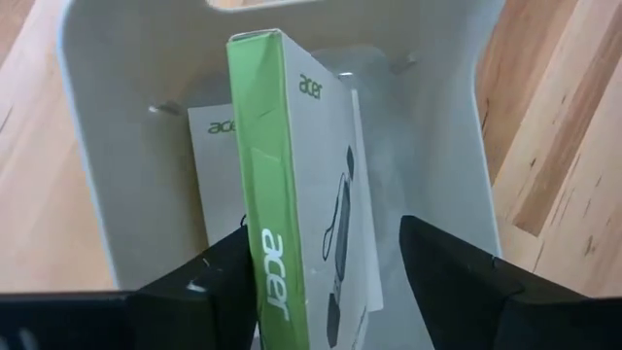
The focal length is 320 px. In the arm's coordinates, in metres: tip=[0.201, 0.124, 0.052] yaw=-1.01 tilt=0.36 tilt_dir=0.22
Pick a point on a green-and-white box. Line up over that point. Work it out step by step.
Green-and-white box: at (296, 185)
Going straight down, the gripper lands at: (315, 209)
Offset right in the image ≈ -0.018 m
Offset up in the image ≈ 0.018 m
Image right, in the arm's axes = (cos(yaw), sin(yaw)) = (cos(-1.01), sin(-1.01)) = (0.532, -0.847)
Image up, in the arm's axes = (-sin(yaw), cos(yaw)) = (0.847, 0.532)
Move = offset right × image right + offset up × image up = -0.018 × (0.532, -0.847) + 0.018 × (0.847, 0.532) = (0.006, 0.025) m
New position = tip + move = (0.201, 0.124) + (0.006, 0.025) = (0.207, 0.149) m
Distance to move = √(0.006² + 0.025²) = 0.026 m
Lined up before the move (within 0.02 m)? 0.026 ≥ 0.02, so no
